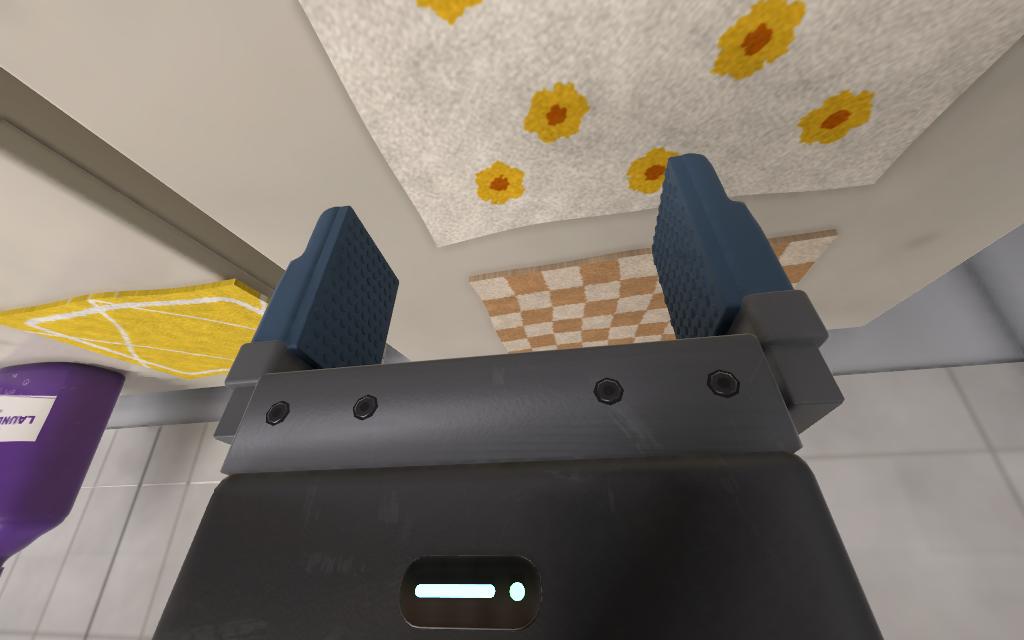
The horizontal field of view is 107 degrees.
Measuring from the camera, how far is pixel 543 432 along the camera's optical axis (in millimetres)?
61

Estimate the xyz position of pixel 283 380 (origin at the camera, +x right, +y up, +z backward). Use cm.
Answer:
(-4.6, -1.2, -7.6)

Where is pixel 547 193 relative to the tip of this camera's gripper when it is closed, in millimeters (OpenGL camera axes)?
(23, 51, -118)

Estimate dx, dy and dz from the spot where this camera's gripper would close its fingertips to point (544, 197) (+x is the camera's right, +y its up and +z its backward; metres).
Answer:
(0.022, 0.050, -0.122)

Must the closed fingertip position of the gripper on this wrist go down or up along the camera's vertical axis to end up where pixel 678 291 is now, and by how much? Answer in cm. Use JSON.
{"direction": "down", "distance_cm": 2.2}

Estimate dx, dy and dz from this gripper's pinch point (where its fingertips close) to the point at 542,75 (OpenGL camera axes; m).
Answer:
(0.015, 0.084, -0.051)

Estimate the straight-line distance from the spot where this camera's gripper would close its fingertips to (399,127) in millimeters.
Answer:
117

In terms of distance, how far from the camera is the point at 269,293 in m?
0.392

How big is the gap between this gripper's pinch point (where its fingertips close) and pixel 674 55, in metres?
0.124

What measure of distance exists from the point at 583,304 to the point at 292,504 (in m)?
0.353

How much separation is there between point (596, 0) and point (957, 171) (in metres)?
0.272

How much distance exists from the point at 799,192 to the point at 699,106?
121 millimetres

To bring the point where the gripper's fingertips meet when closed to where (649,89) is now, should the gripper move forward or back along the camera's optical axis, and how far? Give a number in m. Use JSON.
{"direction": "forward", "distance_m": 0.058}

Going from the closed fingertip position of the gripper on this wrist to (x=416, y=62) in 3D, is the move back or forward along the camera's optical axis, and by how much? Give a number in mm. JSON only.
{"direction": "forward", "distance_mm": 43}

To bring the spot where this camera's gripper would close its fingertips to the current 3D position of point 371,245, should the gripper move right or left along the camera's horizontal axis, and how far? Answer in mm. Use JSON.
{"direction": "left", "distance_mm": 48}

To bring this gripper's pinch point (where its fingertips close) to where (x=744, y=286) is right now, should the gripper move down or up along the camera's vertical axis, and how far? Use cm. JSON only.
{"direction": "down", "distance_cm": 2.4}

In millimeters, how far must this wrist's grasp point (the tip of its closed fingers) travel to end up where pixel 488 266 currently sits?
207

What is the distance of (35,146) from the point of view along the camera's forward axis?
0.753 feet

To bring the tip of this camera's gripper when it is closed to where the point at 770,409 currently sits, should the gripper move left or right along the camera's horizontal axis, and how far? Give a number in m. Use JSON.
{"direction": "right", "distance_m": 0.039}

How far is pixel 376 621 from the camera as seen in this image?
50 millimetres
